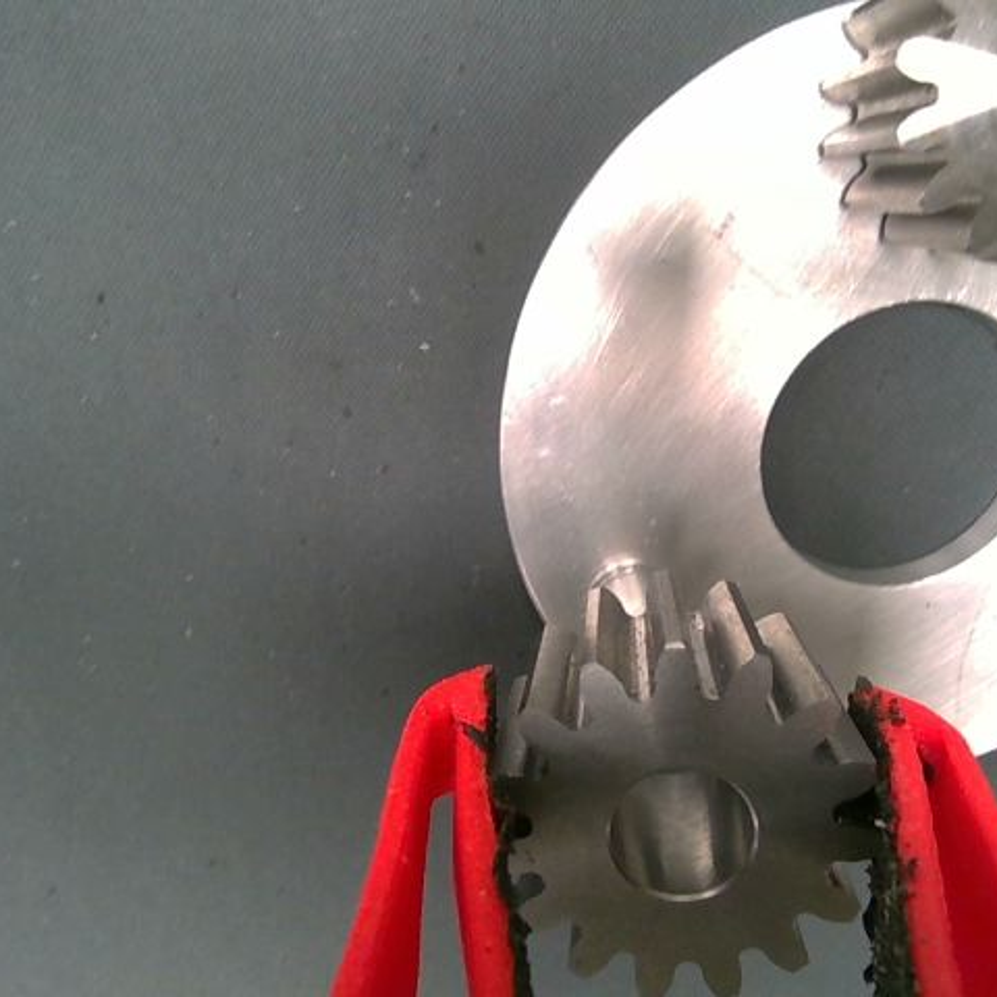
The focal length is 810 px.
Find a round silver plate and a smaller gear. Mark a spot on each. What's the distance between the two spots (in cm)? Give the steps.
Round silver plate: pixel (707, 260), depth ~ 12.6 cm
Smaller gear: pixel (680, 759), depth ~ 8.2 cm
Offset in the image plane ~ 6.5 cm
Depth offset = 12.6 - 8.2 = 4.4 cm
Straight-line distance = sqrt(offset in the image plane**2 + depth offset**2) = sqrt(6.5**2 + 4.4**2) = 7.8 cm
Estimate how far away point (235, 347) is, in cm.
13.2
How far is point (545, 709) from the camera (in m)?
0.082
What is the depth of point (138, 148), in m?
0.120
